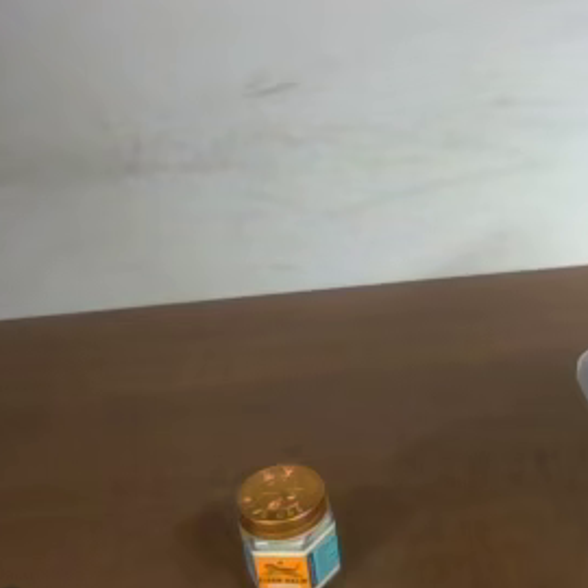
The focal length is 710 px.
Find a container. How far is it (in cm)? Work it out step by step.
Position in the image: (282, 499)
Edges: (242, 542), (334, 525)
Size in the image = √((334 - 242)² + (542 - 525)²) = 94 px
Actual size ≈ 4.0 cm
Depth = focal length × actual size / size in the image = 710 × 4.0 / 94 = 30.2 cm
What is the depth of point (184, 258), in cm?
60.0
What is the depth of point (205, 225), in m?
0.59
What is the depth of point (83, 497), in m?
0.40
